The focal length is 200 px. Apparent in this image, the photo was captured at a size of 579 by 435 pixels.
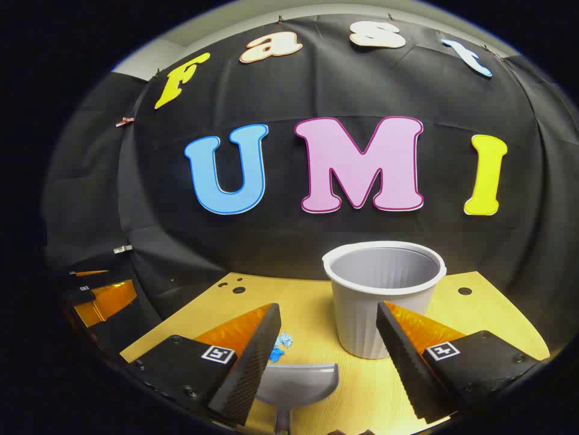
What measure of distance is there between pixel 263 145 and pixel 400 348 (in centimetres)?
65.0

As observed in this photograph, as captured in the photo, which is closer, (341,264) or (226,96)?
(341,264)

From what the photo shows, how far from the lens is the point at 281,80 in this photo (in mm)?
503

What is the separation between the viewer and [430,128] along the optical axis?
41.3 centimetres

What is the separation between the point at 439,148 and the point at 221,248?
0.933m

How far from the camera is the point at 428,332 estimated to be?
7.1 cm

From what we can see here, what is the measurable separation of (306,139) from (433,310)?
69.9 centimetres

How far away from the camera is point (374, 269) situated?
41.8 cm

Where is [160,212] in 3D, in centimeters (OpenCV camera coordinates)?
(-69.0, -3.1, 85.9)

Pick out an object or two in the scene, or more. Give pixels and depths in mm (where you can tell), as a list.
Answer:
- desktop (479, 301)
- dustpan (298, 382)
- trash (278, 351): 368 mm
- bin (358, 318): 258 mm

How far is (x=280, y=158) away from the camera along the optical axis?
1.958ft

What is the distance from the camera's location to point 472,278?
44.5cm

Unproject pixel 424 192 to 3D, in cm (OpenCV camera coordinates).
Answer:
(40.7, -9.1, 47.9)

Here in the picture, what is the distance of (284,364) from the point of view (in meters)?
0.325

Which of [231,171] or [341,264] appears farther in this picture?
[231,171]

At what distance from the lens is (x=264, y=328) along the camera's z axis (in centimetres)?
10.5

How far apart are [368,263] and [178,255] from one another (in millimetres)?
894

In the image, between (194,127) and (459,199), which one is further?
(194,127)
